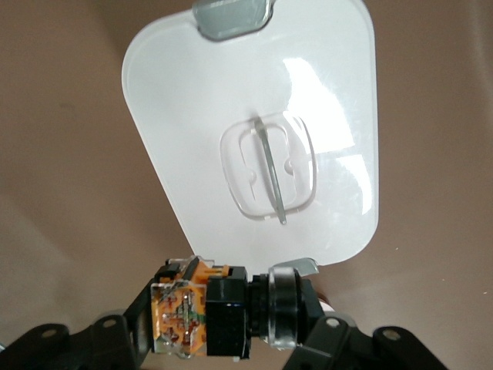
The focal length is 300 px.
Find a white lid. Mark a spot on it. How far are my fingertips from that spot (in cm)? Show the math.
Where the fingertips would meet: pixel (230, 301), depth ≈ 16.4 cm
White lid: pixel (296, 77), depth ≈ 27.5 cm
Ahead = object depth - fingertip depth = 27.5 - 16.4 = 11.1 cm
Right of the fingertips ≈ 5.5 cm
Down from the fingertips ≈ -16.5 cm
Total distance = √(ahead² + right² + down²) = √(11.1² + 5.5² + (-16.5)²) = 20.6 cm
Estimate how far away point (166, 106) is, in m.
0.28
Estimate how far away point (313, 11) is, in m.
0.25
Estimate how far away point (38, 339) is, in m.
0.10
